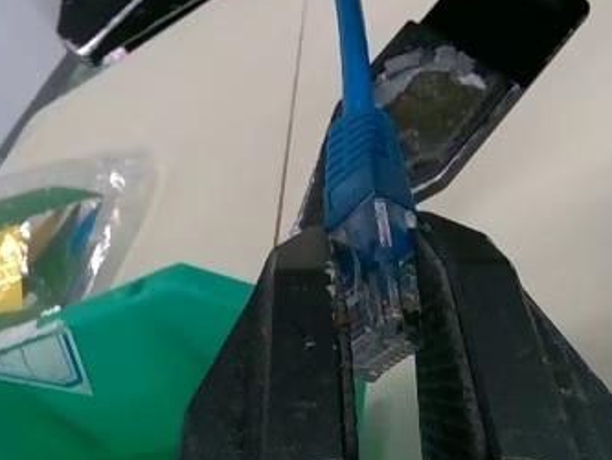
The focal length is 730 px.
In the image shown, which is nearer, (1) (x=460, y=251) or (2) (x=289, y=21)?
(1) (x=460, y=251)

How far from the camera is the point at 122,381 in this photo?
229 mm

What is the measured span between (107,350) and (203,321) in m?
0.035

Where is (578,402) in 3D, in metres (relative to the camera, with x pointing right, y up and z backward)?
(0.025, -0.016, -0.067)

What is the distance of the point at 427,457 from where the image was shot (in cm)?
8.1

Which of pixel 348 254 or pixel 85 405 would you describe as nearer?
pixel 348 254

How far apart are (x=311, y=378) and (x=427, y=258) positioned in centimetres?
2.4

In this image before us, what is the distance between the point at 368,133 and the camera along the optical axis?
108mm

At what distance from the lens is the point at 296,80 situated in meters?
0.438

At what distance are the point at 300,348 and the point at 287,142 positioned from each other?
0.332 m

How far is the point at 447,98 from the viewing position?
5.18 inches

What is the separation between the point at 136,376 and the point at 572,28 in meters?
0.161

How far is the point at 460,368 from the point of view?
6.8cm

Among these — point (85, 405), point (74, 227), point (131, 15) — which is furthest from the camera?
point (74, 227)

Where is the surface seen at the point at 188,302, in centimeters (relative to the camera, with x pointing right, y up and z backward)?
(-3.2, -2.0, -20.0)

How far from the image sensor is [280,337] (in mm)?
70

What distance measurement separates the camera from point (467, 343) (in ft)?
0.228
